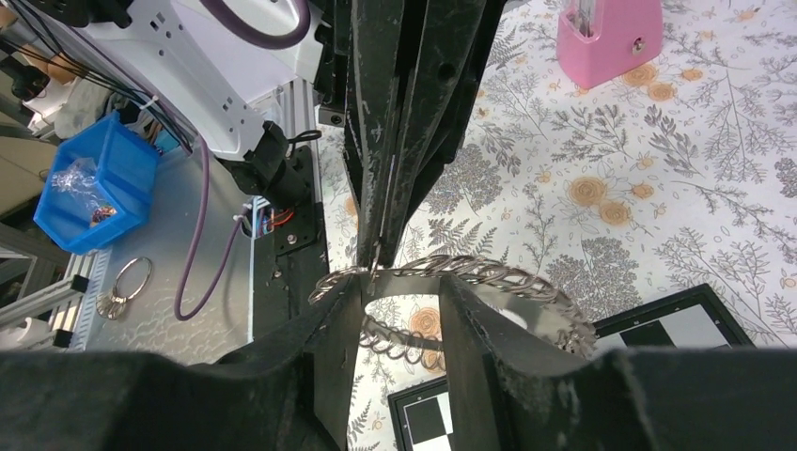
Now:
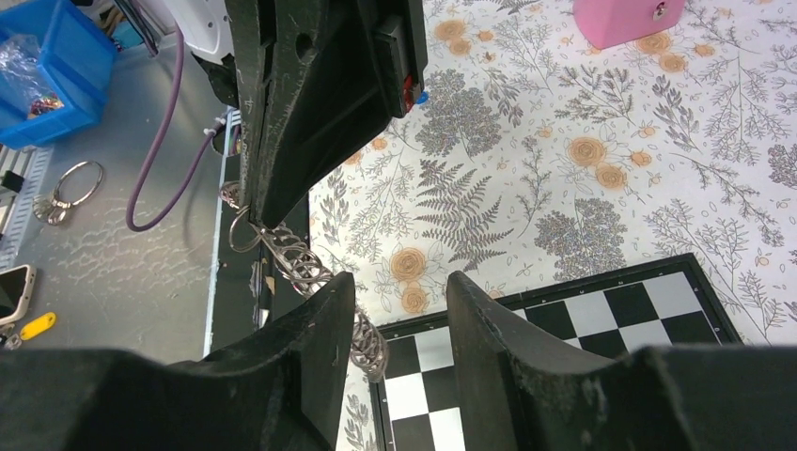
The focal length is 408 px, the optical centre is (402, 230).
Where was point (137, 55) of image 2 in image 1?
[175, 157]
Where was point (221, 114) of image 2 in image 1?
[247, 200]
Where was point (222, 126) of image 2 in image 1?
[249, 210]
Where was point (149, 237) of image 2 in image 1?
[193, 322]
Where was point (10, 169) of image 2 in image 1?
[78, 273]
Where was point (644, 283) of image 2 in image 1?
[660, 320]
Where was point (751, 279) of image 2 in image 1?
[779, 303]
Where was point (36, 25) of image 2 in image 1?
[93, 147]
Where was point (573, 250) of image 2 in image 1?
[586, 292]
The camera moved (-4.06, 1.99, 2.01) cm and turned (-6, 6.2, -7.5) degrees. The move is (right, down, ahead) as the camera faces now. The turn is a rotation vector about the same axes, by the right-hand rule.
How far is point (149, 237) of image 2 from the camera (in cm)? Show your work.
In image 1: (193, 322)
Lens distortion: small
Without the rotation = (193, 322) rotated by (6, -6.2, 7.5) degrees = (129, 250)
Shift in x = 129 - 149 = -20 px
Pixels from centre = 129 - 402 = -273 px
Depth = (focal length × move right - pixels from centre × move ahead) / shift = (408 × (-4.06) - (-273) × 2.01) / (-20) = (-1656.48 - (-548.73)) / (-20) = -1107.75 / (-20) = 55.4 cm
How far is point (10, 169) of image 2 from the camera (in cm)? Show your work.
In image 1: (78, 273)
Lens distortion: small
Without the rotation = (78, 273) rotated by (6, -6.2, 7.5) degrees = (-1, 182)
Shift in y = 182 - 169 = 13 px
Pixels from centre = 182 - 230 = -48 px
Depth = (focal length × move down - pixels from centre × move ahead) / shift = (408 × 1.99 - (-48) × 2.01) / 13 = (811.92 - (-96.48)) / 13 = 908.4 / 13 = 69.9 cm
